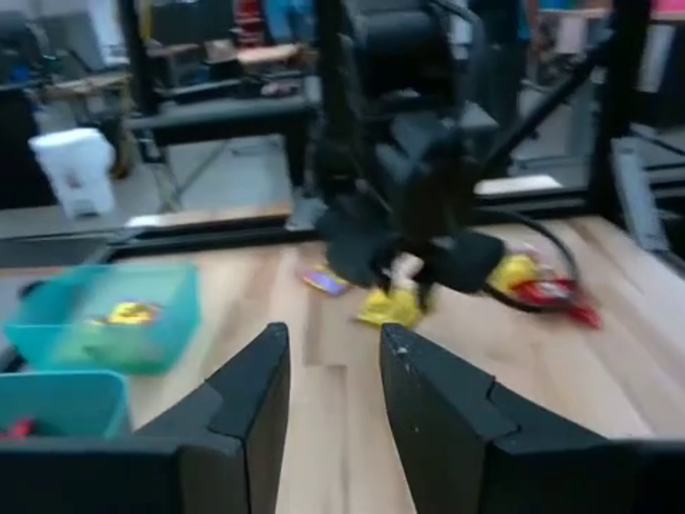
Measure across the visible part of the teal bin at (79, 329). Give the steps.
Actual span ≈ 19.7 cm
Edges: (12, 318), (199, 318)
Apparent span = 199 - 12 = 187 px
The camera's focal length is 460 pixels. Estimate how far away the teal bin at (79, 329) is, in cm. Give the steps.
Distance = focal length × actual span / apparent span = 460 × 19.7 / 187 = 48.5 cm
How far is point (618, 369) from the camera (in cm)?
39.1
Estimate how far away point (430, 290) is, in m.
0.431
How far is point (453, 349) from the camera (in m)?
0.442
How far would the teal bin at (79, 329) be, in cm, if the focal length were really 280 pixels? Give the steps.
Distance = focal length × actual span / apparent span = 280 × 19.7 / 187 = 29.5 cm
